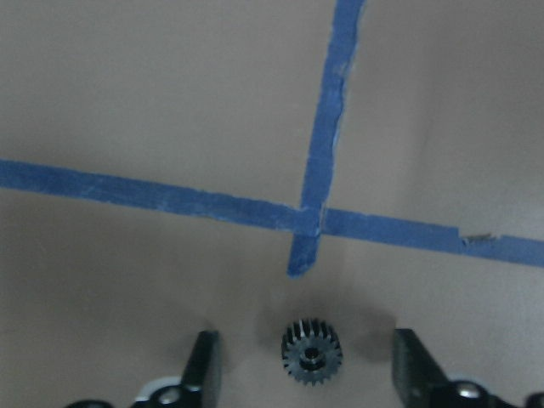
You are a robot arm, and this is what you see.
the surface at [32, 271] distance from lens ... 14.4 centimetres
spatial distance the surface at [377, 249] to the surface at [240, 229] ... 5.1 centimetres
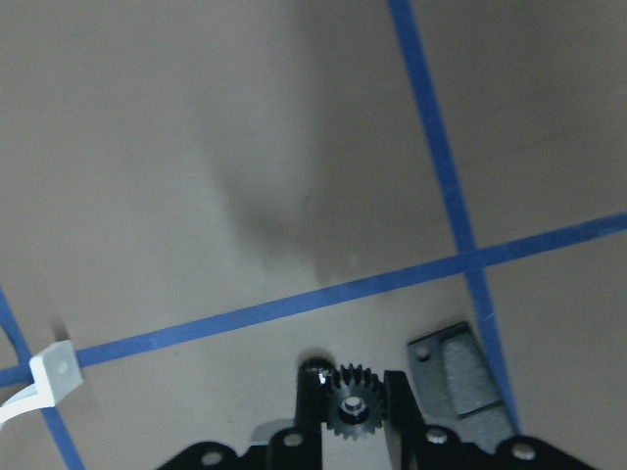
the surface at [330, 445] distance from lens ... 11.1 centimetres
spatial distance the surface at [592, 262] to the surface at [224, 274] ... 18.7 centimetres
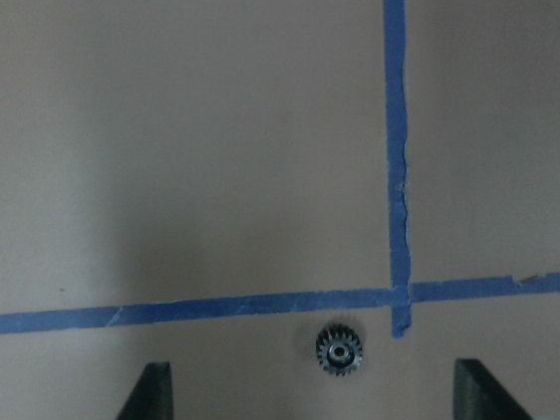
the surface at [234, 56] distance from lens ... 21.1 centimetres
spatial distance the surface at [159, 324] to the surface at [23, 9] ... 16.0 centimetres
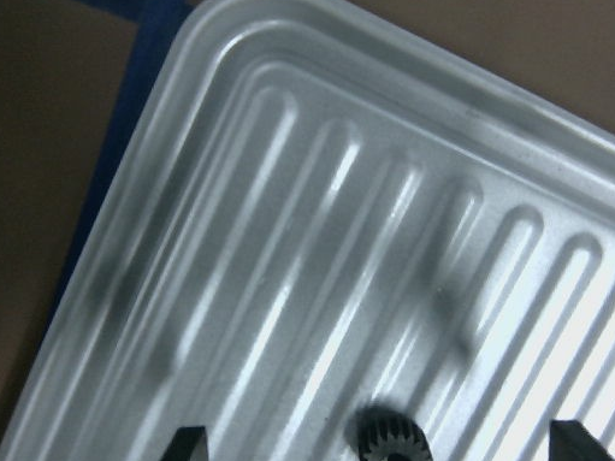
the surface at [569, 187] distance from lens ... 16.3 centimetres
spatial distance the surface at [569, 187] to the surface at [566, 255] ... 2.1 centimetres
